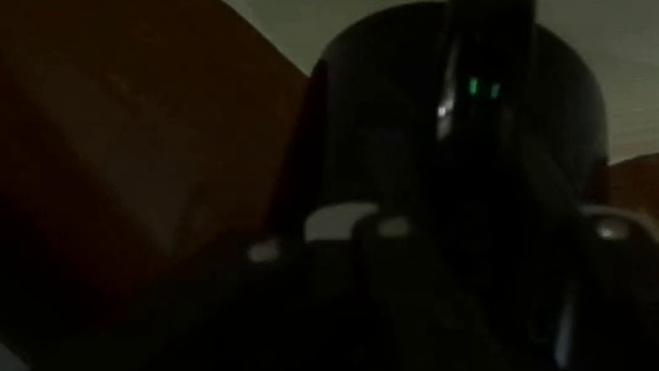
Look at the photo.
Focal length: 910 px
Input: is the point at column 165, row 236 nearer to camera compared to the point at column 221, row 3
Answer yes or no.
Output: no
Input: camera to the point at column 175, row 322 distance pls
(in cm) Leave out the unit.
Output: 10.6
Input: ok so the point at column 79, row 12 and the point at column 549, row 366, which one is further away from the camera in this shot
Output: point at column 79, row 12
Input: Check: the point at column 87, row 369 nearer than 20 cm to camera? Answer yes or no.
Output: yes
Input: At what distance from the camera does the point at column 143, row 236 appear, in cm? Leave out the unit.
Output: 53.1
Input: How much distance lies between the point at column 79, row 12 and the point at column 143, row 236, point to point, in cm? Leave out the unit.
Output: 17.9
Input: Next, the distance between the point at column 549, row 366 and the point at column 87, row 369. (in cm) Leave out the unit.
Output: 7.0
